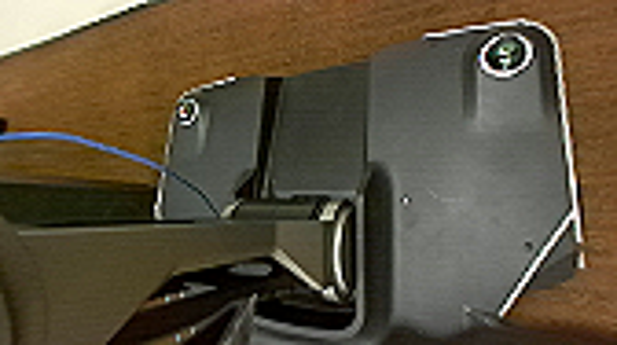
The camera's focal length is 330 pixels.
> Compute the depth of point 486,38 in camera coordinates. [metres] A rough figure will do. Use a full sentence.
Point 486,38 appears at a camera distance of 0.42 m.
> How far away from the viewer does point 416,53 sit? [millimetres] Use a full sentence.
Looking through the camera, point 416,53 is about 463 mm away.
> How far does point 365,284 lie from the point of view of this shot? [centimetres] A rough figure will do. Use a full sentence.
From the viewpoint of this photo, point 365,284 is 41 cm away.
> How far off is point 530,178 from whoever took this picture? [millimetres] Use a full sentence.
The z-distance from the camera to point 530,178 is 376 mm.
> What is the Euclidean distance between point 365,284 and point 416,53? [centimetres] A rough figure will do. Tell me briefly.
Straight-line distance, point 365,284 to point 416,53: 32 cm.
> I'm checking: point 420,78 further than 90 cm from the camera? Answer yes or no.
No
